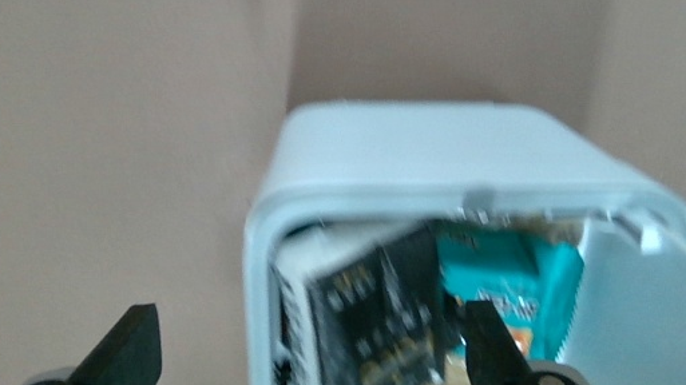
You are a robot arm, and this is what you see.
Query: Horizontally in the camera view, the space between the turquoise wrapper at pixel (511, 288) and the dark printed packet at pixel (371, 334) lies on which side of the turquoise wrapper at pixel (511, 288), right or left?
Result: left
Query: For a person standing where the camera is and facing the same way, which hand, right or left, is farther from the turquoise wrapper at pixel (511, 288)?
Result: left
